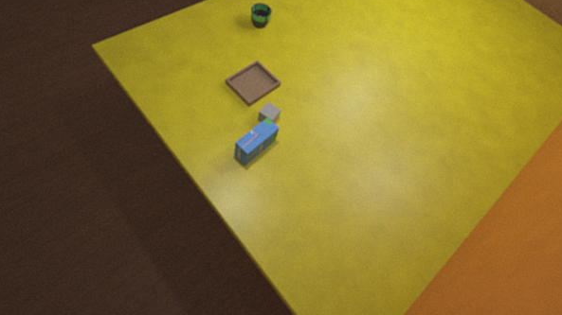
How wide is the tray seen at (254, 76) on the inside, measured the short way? Around 90mm
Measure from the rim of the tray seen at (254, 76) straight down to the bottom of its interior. Around 14mm
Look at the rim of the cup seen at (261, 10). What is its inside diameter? Around 57mm
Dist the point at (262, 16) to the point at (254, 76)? Around 204mm
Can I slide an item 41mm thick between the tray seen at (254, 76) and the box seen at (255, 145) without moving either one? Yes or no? Yes
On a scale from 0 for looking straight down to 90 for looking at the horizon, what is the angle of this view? Around 28°
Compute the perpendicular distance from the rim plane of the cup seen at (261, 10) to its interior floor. Around 50mm
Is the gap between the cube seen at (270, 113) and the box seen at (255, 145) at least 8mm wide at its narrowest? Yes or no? Yes
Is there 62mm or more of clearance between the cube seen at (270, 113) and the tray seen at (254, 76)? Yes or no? No
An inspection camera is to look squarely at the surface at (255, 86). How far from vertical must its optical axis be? Around 0°
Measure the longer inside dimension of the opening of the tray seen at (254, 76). Around 109mm
